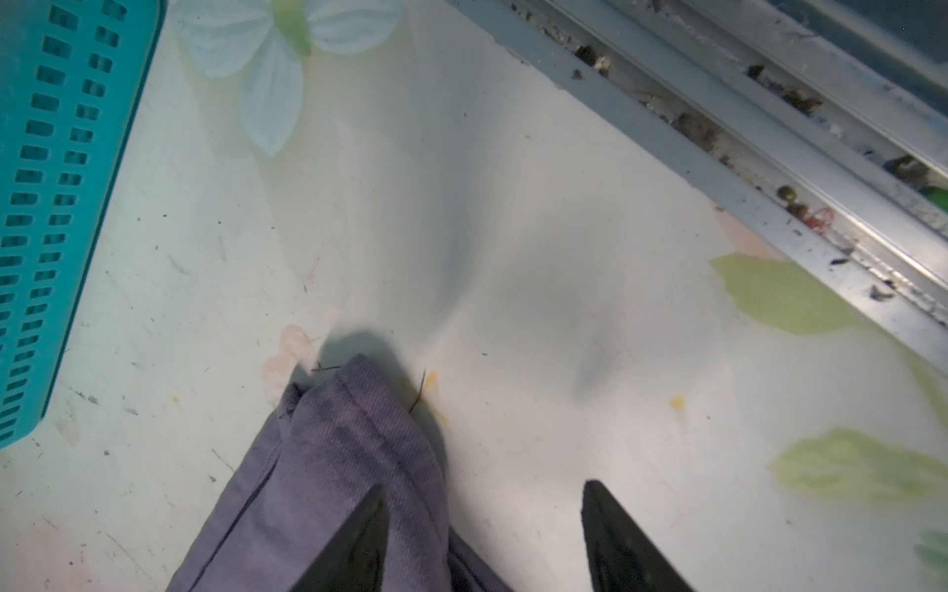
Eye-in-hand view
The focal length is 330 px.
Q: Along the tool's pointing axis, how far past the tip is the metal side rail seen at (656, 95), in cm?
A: About 8.8 cm, forward only.
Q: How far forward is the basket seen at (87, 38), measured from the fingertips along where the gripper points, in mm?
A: 108 mm in the pointing direction.
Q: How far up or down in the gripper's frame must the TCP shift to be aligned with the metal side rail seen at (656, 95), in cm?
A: The gripper should go 9.8 cm up.
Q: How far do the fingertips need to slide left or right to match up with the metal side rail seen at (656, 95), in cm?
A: Around 7.0 cm right.
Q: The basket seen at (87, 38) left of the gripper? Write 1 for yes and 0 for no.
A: 1
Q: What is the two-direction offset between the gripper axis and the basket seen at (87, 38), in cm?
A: Shift 15.8 cm left and 11.8 cm up.
